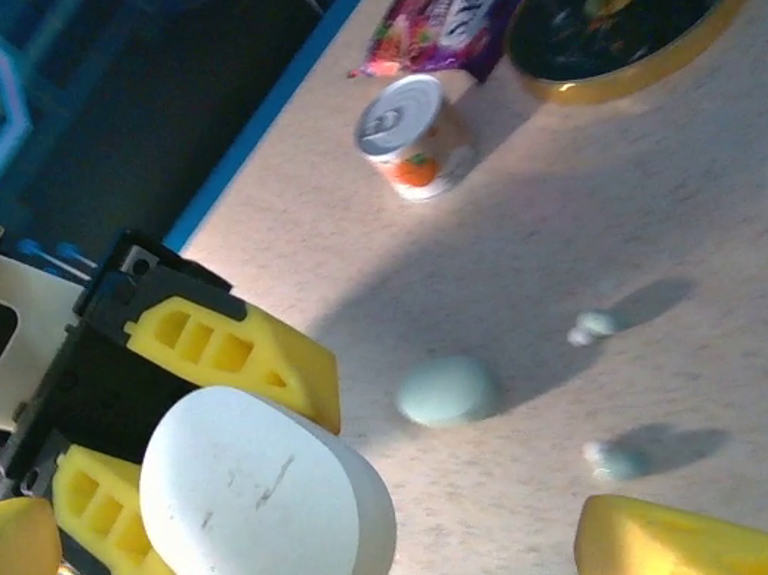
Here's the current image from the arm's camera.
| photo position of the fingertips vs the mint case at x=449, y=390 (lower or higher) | Lower. |
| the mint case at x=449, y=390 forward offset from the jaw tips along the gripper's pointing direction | 22.1 centimeters. |
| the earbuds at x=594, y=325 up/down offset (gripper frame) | Down 7.7 centimeters. |
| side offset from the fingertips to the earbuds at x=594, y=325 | Right 15.7 centimeters. |
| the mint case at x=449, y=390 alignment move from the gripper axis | Right 8.2 centimeters and down 12.2 centimeters. |
